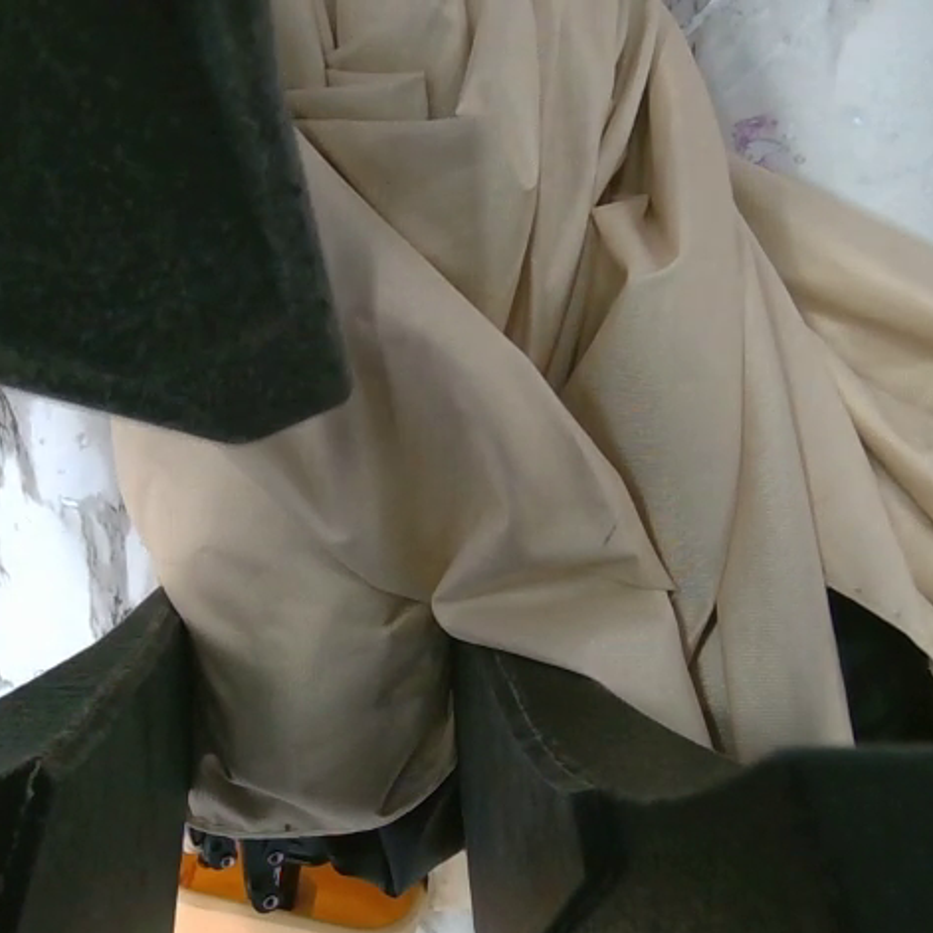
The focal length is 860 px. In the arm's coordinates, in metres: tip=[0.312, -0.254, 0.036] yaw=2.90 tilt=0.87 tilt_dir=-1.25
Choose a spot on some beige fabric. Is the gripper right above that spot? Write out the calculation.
Beige fabric: pixel (704, 407)
Going straight down, the gripper lands at: (393, 565)
Gap right in the image ≈ 0.061 m
Gap up in the image ≈ 0.036 m
Image right, in the arm's axes = (cos(yaw), sin(yaw)) = (cos(2.90), sin(2.90)) = (-0.971, 0.239)
Image up, in the arm's axes = (-sin(yaw), cos(yaw)) = (-0.239, -0.971)
Move = gap right × image right + gap up × image up = 0.061 × (-0.971, 0.239) + 0.036 × (-0.239, -0.971) = (-0.068, -0.020) m
Goal = tip + move = (0.312, -0.254) + (-0.068, -0.020) = (0.244, -0.274) m
Length of the move = √((-0.068)² + (-0.020)²) = 0.071 m
Lined up (within 0.02 m)? 0.071 ≥ 0.02, so no
